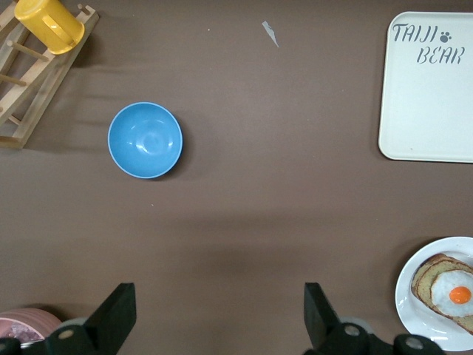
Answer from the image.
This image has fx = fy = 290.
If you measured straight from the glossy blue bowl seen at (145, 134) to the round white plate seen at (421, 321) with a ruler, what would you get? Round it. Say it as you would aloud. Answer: Sixty-four centimetres.
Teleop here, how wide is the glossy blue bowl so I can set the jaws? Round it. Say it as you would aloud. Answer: Thirteen centimetres.
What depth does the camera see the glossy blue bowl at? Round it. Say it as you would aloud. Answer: Fifty-five centimetres.
